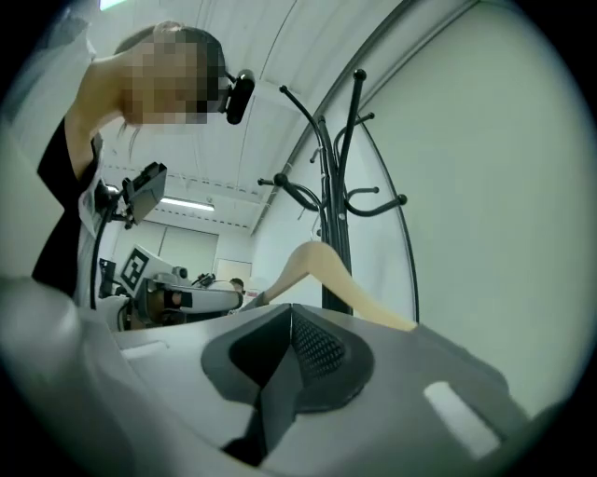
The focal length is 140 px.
Farther one, the spot at pixel (313, 197) or the spot at pixel (420, 210)? The spot at pixel (420, 210)
How far away from the viewer does the spot at pixel (284, 211) sit, in centimetres? Round it. About 189 cm
Check whether the distance from the camera to the spot at pixel (184, 250) is below 700 cm. Yes
Please identify which of the spot at pixel (358, 148) and the spot at pixel (313, 108) is nearest the camera. The spot at pixel (358, 148)
Distance of the spot at pixel (383, 224) from the lens, in centimetres? Round it. About 60 cm
dist the spot at pixel (313, 108) to the spot at pixel (383, 224), in centimetres? Round it. About 128 cm
